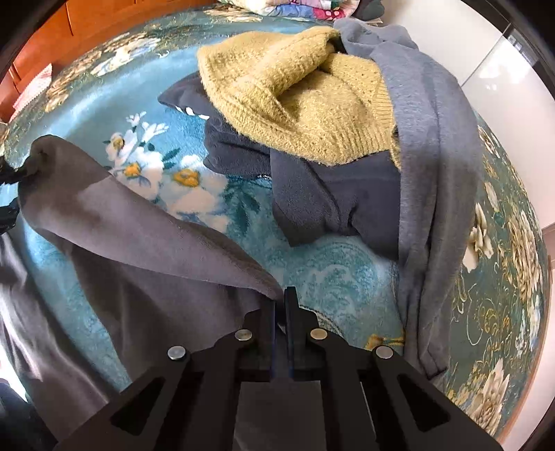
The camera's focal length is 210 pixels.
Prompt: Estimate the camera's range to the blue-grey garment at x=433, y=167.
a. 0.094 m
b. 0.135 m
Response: b. 0.135 m

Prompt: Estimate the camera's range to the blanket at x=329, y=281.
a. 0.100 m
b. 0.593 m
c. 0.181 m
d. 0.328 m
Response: c. 0.181 m

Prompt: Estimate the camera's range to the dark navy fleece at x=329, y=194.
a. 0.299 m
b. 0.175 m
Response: b. 0.175 m

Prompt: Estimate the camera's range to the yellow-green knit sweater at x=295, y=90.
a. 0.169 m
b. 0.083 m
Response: a. 0.169 m

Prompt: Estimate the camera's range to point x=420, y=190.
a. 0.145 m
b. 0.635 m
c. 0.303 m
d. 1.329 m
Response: a. 0.145 m

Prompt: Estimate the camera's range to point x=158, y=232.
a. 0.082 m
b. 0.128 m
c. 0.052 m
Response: b. 0.128 m

